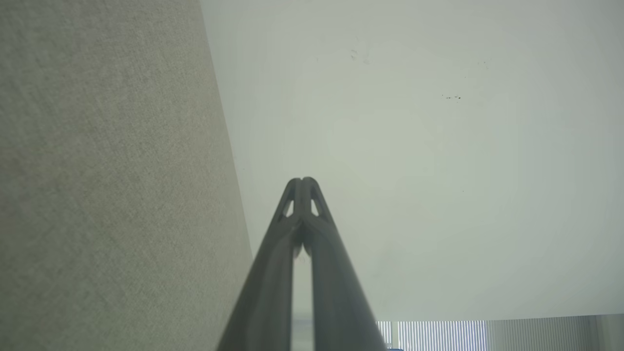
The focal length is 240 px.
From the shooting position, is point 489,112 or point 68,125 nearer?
point 68,125

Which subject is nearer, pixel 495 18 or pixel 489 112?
pixel 495 18

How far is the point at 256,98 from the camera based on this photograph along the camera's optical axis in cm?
58.4

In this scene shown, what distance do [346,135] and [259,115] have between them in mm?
228

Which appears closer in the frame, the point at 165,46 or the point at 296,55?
the point at 165,46

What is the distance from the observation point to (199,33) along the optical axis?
12.30 inches

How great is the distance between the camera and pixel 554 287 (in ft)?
2.71

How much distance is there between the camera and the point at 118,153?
0.17 m

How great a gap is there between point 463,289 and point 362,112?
0.75m

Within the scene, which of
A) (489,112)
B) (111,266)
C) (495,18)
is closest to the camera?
(111,266)

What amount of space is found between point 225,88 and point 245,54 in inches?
3.66

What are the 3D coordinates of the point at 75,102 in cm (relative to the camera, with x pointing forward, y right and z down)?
(13.9, -14.0, -3.8)

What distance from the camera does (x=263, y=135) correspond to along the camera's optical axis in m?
0.64

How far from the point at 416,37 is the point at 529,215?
2.116ft

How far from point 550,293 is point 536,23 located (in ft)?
3.11

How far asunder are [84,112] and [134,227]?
0.09 m

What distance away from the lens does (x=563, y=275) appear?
0.80 metres

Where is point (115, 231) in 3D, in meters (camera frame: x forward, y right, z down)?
(0.169, -0.139, 0.047)

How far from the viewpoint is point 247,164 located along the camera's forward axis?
0.69 meters

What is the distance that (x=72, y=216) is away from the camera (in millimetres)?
138

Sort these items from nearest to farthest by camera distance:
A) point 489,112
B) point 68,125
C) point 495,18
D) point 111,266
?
point 68,125 → point 111,266 → point 495,18 → point 489,112

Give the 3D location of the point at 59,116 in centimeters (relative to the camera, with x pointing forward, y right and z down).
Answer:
(13.0, -14.1, -2.8)

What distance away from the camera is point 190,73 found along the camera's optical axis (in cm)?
27.8
